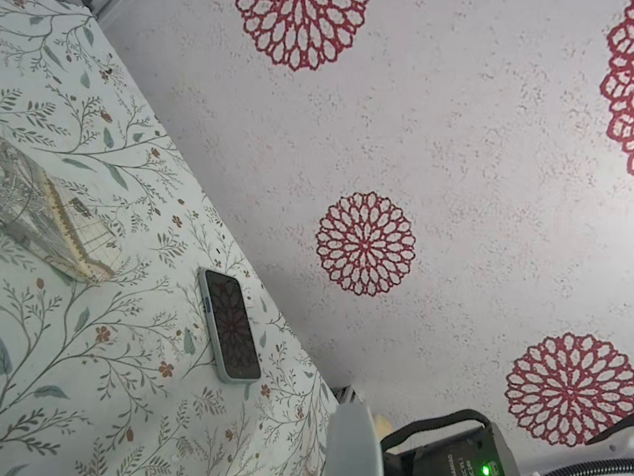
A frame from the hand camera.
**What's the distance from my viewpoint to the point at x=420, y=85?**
~63.8 centimetres

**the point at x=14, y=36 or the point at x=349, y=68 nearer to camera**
the point at x=14, y=36

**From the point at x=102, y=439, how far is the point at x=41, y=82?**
~37.5 centimetres

